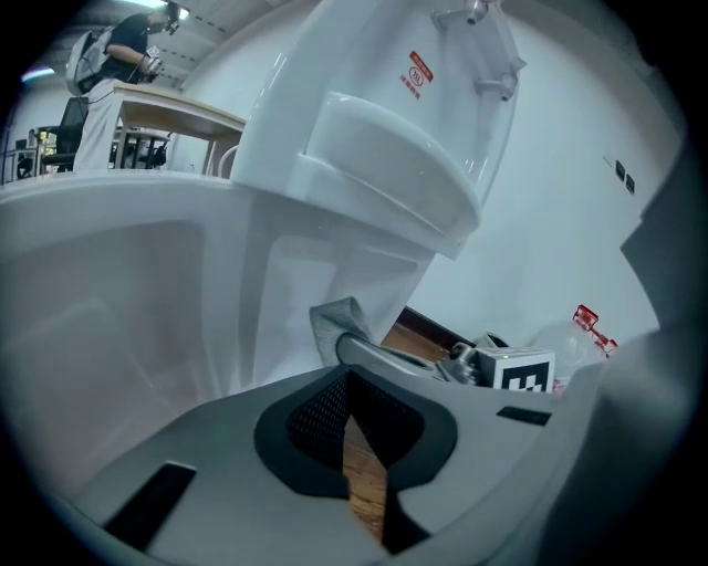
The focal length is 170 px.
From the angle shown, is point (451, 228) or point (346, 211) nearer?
point (346, 211)

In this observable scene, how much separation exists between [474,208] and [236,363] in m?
0.267

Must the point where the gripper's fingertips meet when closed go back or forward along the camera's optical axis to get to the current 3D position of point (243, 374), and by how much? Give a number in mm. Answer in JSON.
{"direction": "forward", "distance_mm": 59}

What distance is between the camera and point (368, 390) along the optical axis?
0.082m

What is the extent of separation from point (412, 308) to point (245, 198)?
77.8 cm

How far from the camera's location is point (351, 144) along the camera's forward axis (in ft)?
0.221

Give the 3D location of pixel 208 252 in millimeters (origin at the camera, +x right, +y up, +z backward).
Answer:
(-77, 14, -73)

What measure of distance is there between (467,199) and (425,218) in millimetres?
38

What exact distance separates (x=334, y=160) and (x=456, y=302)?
0.780 meters

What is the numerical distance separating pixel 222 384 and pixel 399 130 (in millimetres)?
255

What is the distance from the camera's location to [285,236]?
122mm

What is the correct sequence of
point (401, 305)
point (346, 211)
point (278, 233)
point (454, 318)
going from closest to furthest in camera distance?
point (346, 211) → point (278, 233) → point (401, 305) → point (454, 318)

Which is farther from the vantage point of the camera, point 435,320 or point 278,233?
point 435,320

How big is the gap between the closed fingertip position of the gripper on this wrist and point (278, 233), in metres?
0.106

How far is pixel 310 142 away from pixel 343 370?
12.8 centimetres

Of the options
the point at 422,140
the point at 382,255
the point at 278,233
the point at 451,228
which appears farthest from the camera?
the point at 382,255

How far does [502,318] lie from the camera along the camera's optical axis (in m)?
0.594

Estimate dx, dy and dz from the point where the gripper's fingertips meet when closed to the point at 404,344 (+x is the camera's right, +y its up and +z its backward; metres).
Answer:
(0.213, -0.221, -0.548)

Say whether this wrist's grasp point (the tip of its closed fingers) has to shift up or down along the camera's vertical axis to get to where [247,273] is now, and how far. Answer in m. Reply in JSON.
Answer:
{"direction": "up", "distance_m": 0.057}

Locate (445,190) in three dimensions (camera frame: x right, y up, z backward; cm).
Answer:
(6.3, 5.9, -9.5)

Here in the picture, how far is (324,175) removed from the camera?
0.245 ft

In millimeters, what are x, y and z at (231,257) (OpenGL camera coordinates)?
(-73, 14, -89)

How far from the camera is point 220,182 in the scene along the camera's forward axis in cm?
6.0

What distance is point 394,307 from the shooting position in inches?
11.92

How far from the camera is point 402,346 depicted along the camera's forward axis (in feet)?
2.093

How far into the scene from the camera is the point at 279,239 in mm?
119
